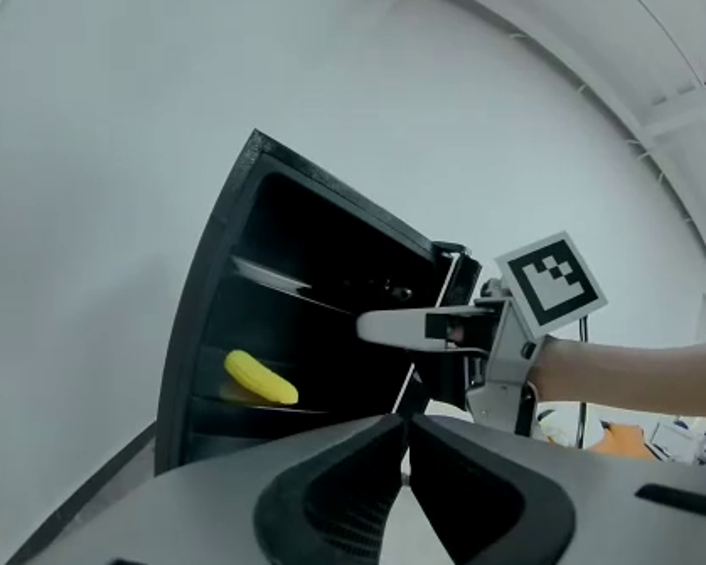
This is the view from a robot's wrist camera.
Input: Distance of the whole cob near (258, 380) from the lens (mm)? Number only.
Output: 460
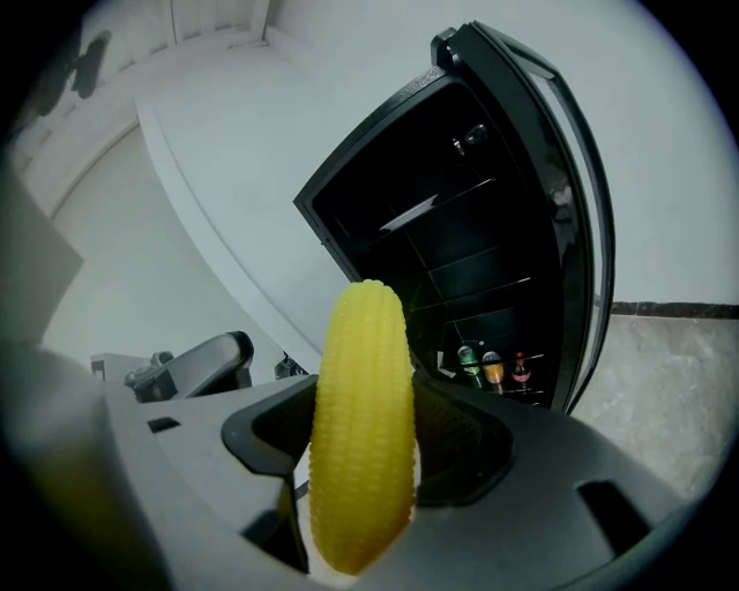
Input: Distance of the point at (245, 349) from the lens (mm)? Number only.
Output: 104
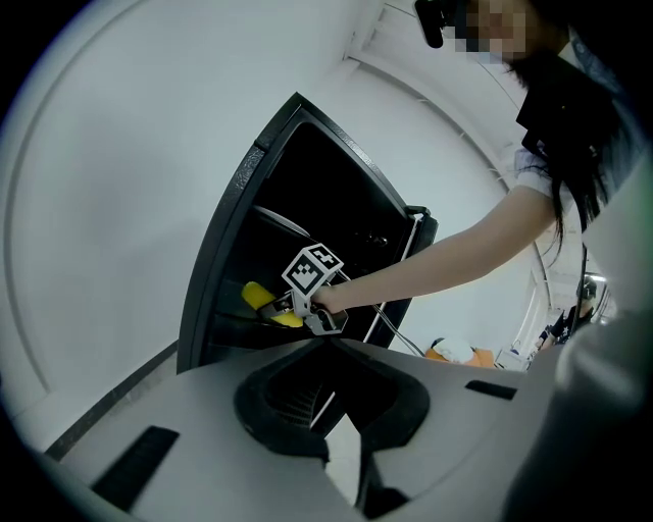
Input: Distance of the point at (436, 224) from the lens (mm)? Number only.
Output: 334
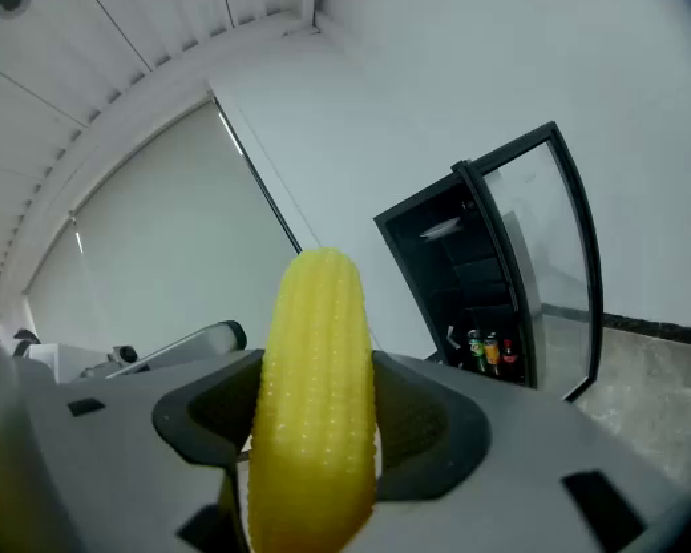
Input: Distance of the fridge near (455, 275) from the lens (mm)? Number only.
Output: 941
